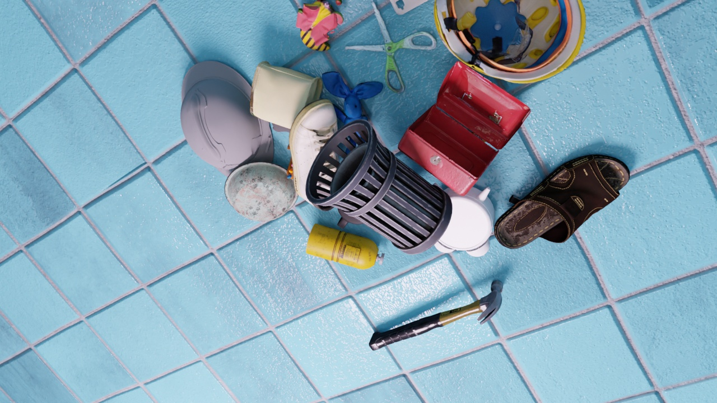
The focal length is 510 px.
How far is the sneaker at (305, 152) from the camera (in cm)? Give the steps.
Opposite edges: (330, 101), (294, 189)
Actual size across the line of sight ≈ 18.0 cm
Size in pixels = √((330 − 294)² + (189 − 101)²) = 95 px
Distance from the camera = focal length × actual size ÷ size in pixels = 510 × 18.0 ÷ 95 = 96.6 cm
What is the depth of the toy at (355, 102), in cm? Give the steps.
Opposite edges: (323, 85), (383, 85)
Actual size across the line of sight ≈ 11.5 cm
Size in pixels = 383 − 323 = 60 px
Distance from the camera = focal length × actual size ÷ size in pixels = 510 × 11.5 ÷ 60 = 97.8 cm
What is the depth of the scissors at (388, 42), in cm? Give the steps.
Opposite edges: (371, 5), (436, 44)
Actual size across the line of sight ≈ 14.0 cm
Size in pixels = √((436 − 371)² + (44 − 5)²) = 76 px
Distance from the camera = focal length × actual size ÷ size in pixels = 510 × 14.0 ÷ 76 = 93.9 cm
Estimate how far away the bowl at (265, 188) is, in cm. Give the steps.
Opposite edges: (224, 192), (296, 192)
Actual size across the line of sight ≈ 15.2 cm
Size in pixels = 296 − 224 = 72 px
Distance from the camera = focal length × actual size ÷ size in pixels = 510 × 15.2 ÷ 72 = 107.7 cm
